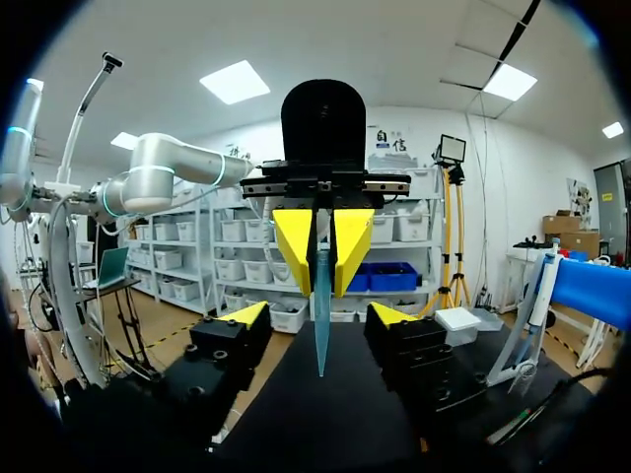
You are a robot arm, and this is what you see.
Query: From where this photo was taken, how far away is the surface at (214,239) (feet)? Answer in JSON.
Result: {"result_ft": 7.0}
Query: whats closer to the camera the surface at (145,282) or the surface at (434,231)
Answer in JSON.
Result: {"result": "surface at (434,231)"}
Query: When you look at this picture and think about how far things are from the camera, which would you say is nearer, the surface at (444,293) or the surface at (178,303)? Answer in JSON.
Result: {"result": "surface at (444,293)"}
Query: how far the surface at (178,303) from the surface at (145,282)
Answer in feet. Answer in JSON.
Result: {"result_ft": 3.5}
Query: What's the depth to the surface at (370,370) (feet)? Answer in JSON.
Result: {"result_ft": 1.3}
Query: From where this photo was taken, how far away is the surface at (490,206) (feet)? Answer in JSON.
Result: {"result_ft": 6.4}
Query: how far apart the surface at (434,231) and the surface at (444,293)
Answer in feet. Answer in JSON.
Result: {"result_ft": 2.5}
